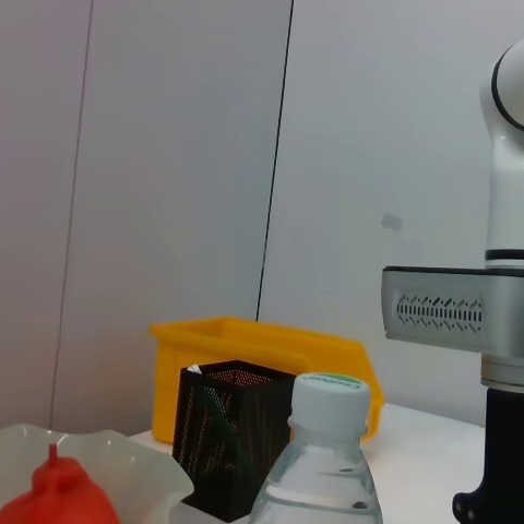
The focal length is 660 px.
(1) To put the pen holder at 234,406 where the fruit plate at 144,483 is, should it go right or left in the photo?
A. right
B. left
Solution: B. left
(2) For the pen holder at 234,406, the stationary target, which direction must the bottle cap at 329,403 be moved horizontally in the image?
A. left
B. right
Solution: A. left
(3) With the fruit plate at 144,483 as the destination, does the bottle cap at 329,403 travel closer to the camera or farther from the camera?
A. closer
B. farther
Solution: B. farther
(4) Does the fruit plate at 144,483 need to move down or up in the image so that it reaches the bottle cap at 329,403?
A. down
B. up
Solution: B. up
